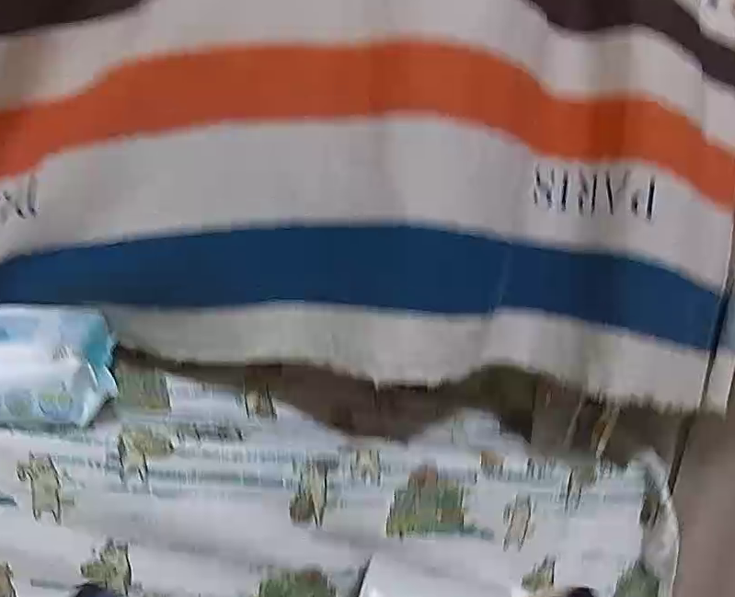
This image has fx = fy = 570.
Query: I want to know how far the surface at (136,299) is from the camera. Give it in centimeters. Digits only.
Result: 41.5
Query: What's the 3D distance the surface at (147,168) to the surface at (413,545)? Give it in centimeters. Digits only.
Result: 35.9
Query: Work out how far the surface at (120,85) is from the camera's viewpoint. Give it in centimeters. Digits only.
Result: 38.2
